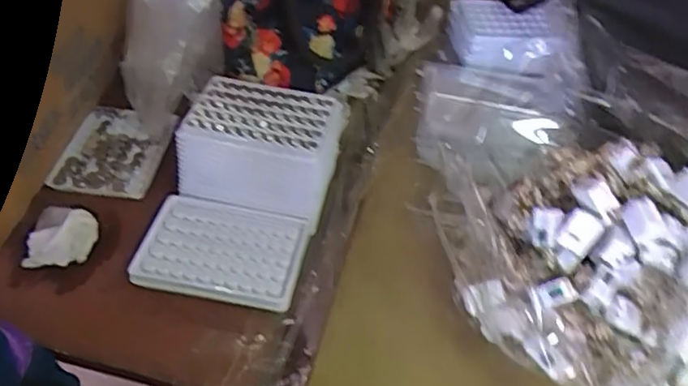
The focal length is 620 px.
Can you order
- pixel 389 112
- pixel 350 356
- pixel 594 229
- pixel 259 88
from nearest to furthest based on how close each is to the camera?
pixel 594 229
pixel 350 356
pixel 259 88
pixel 389 112

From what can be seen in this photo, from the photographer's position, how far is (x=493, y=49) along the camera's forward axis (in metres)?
0.689

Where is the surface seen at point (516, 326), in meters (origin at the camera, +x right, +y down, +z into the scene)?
(0.112, 0.087, 0.405)

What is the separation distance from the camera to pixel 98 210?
0.565 metres

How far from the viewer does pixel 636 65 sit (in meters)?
0.404

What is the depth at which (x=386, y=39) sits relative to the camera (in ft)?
2.436

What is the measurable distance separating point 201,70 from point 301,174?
0.250m

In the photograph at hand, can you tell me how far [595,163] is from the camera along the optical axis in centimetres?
40.8

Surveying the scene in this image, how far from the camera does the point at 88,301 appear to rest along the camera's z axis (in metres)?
0.500

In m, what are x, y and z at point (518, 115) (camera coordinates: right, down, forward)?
(0.179, -0.079, 0.636)

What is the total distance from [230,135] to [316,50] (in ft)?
0.579

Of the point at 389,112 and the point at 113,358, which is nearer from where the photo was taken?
the point at 113,358

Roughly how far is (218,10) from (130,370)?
33.2 cm

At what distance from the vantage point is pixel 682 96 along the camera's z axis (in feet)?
1.226

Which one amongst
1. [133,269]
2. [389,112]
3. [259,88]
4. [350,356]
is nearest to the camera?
[350,356]

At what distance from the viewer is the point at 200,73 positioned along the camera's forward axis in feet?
2.308

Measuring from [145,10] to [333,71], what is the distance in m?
0.200

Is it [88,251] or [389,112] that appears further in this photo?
[389,112]

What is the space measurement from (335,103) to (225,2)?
141 millimetres

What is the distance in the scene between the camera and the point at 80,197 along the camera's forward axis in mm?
576

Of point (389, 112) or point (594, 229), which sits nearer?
point (594, 229)

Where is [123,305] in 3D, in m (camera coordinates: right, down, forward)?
(-0.177, 0.090, 0.499)

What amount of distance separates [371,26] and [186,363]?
0.435 metres
